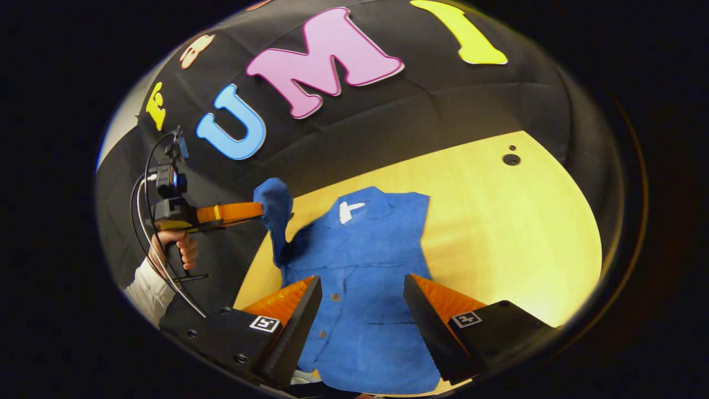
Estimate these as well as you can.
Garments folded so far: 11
Guess how far the point at (393, 134) is from the lens. Use a full sentence. The point at (393, 134) lies at roughly 47.8 cm from the camera.
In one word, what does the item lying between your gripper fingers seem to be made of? Fabric
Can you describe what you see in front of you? A blue buttoned garment is spread out on a pale yellow table, with one of its sleeves held up by a hand-held gripper on the left. Behind the table is a dark backdrop decorated with large colourful letters. My own gripper's two fingers reach in from the bottom of the view.
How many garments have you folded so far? I have folded 11 garments so far.
What distance separates the point at (442, 211) from the camera? Use a full sentence. Along the camera's viewing axis, the point at (442, 211) is 35.1 cm out.
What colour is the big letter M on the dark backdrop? Pink
